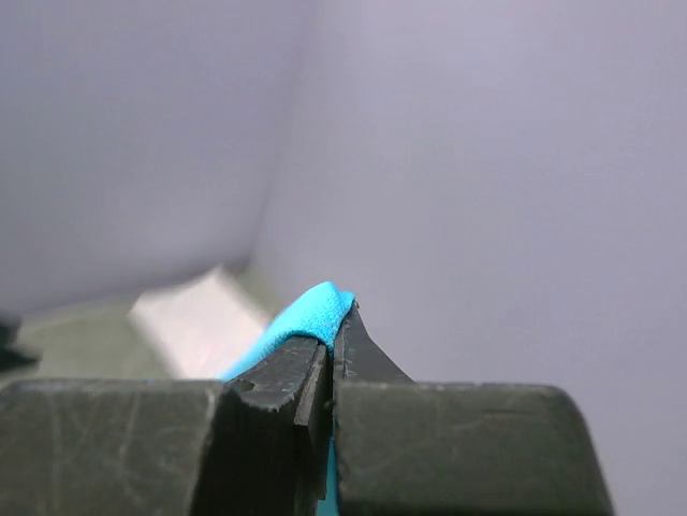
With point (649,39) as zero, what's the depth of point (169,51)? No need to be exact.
roughly 218mm
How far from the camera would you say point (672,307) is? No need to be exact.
roughly 453mm
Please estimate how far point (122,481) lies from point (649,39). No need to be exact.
roughly 565mm
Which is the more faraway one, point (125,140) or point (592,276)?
point (125,140)
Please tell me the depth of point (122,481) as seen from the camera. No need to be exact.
roughly 30mm
